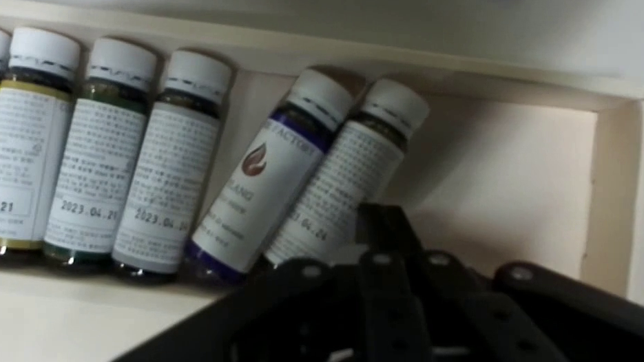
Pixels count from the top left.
Query: Figure out the length of the separate bottle located at (x=290, y=145).
Result: It's about 7.5 centimetres long.
Query: 0.9 centimetres of clearance, enough for the separate bottle located at (x=290, y=145)? True or false?
Result: False.
Query: Compute the depth of the separate bottle located at (x=290, y=145) in camera coordinates.
Result: About 16.1 centimetres.
